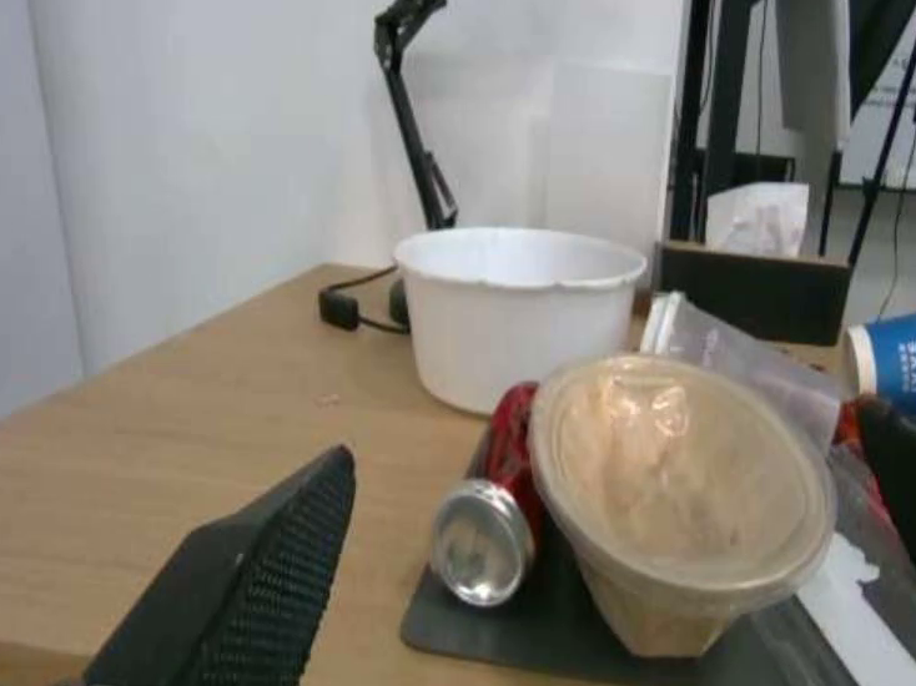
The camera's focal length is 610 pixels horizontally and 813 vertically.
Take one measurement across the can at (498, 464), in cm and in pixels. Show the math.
True size ≈ 12.1 cm
Opposite edges: (472, 604), (513, 387)
Size in pixels = √((513 − 472)² + (604 − 387)²) = 221 px
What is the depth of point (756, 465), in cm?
32.9
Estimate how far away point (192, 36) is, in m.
0.84
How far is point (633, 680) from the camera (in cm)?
27.3
